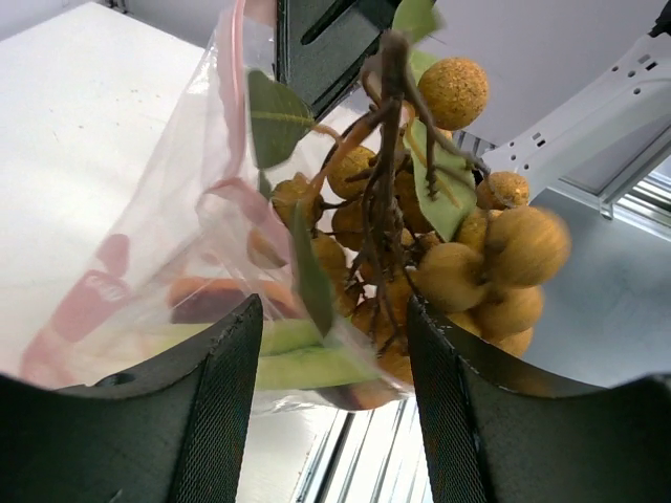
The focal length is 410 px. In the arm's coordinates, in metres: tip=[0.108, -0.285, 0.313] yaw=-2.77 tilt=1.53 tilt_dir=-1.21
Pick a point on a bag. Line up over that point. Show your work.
Bag: at (175, 264)
Going straight down, the gripper lands at: (274, 452)
Error right in the picture ≈ -0.135 m
Error up in the picture ≈ 0.195 m
Picture right, in the arm's axes = (cos(yaw), sin(yaw)) = (cos(-2.77), sin(-2.77)) = (-0.932, -0.363)
Picture up, in the arm's axes = (-sin(yaw), cos(yaw)) = (0.363, -0.932)
Move = error right × picture right + error up × picture up = -0.135 × (-0.932, -0.363) + 0.195 × (0.363, -0.932) = (0.197, -0.133) m
New position = tip + move = (0.108, -0.285) + (0.197, -0.133) = (0.305, -0.418) m
Length of the move = √(0.197² + (-0.133)²) = 0.238 m
Lined up before the move (within 0.02 m)? 0.238 ≥ 0.02, so no
